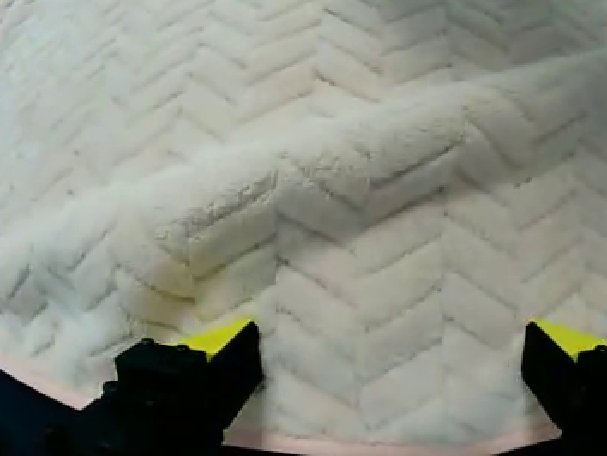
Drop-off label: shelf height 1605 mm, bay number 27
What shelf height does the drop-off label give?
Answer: The label gives a shelf height of 1605 mm.
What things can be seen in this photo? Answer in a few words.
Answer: A pale fluffy cloth and two black gripper jaws with yellow parts.
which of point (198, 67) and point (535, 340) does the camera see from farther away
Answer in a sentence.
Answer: In terms of distance to the camera, between point (198, 67) and point (535, 340) the larger belongs to point (198, 67).
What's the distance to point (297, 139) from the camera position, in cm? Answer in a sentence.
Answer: The picture puts point (297, 139) at a depth of 11.3 cm.
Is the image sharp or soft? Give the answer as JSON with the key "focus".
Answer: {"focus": "soft"}
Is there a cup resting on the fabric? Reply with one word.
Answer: No
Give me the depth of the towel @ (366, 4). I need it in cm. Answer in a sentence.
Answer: From the viewpoint of this photo, the towel @ (366, 4) is 12.3 cm away.
